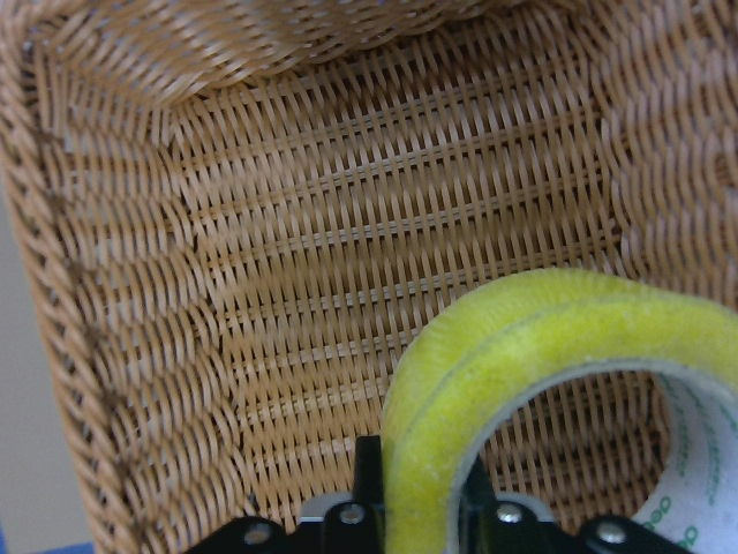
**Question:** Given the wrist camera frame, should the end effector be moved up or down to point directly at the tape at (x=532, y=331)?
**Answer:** Up

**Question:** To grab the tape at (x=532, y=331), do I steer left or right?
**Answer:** Right

